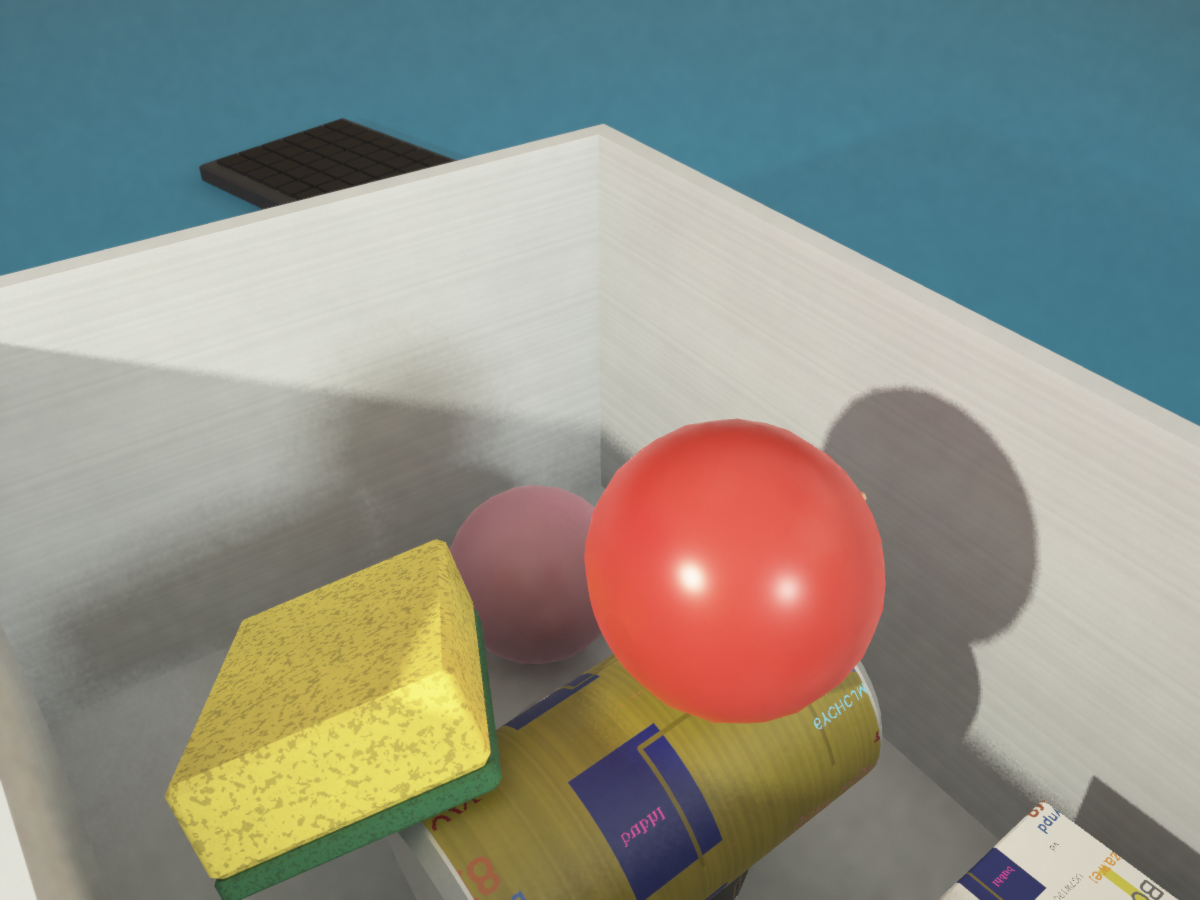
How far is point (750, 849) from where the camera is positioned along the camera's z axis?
276mm

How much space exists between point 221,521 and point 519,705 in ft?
0.419

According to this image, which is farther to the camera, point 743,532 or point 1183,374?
point 1183,374

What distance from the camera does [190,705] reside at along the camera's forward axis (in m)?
0.407

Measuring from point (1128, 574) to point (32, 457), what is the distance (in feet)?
1.055

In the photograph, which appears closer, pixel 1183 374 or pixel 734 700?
pixel 734 700

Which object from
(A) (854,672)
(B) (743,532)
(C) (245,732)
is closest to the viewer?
(B) (743,532)

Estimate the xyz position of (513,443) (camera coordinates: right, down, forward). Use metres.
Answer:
(-0.037, -0.003, 0.465)

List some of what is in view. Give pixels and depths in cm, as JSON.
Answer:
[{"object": "sponge", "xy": [339, 724], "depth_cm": 24.5}]

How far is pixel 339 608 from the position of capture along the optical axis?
31.7 cm

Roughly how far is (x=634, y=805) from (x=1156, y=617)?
0.140 m

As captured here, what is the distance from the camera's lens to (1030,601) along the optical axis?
1.022ft

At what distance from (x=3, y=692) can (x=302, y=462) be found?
0.523 feet

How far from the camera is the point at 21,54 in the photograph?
1.056 m

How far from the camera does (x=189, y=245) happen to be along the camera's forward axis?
343mm

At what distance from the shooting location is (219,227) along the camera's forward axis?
348 millimetres

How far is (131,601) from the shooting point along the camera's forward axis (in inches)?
15.54

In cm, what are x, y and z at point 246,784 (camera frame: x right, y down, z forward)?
(-7.8, 7.4, 24.4)
